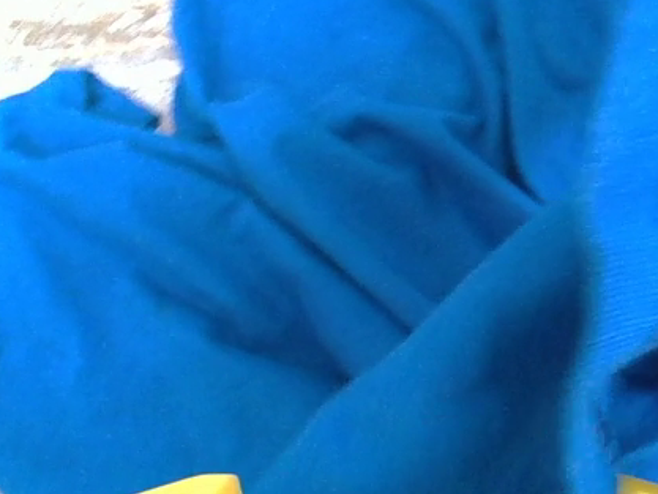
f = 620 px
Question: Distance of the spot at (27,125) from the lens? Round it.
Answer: around 25 cm

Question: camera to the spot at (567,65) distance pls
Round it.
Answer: around 24 cm

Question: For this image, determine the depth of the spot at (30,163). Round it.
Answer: around 23 cm

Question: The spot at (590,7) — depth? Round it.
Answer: around 25 cm

